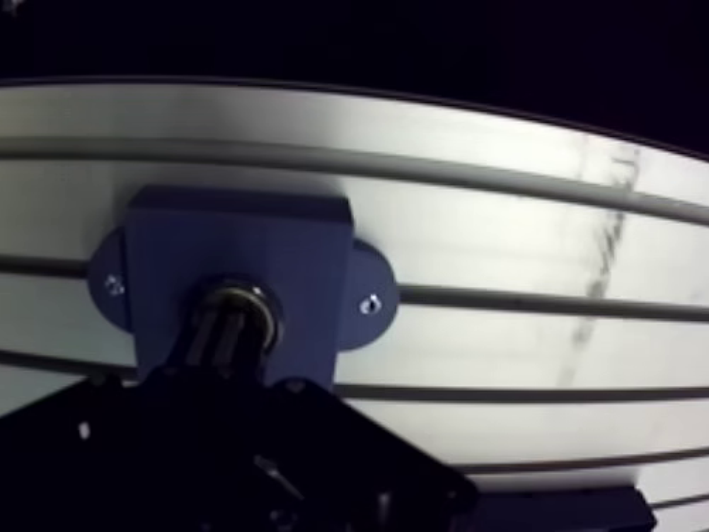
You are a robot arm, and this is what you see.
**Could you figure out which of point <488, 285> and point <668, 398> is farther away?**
point <668, 398>

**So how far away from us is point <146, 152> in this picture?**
~18.3 cm

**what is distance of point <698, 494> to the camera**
~30.4 cm

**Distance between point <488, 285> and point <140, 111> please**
~14.7 cm

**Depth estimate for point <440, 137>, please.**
~18.6 cm

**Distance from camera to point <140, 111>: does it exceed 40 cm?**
no

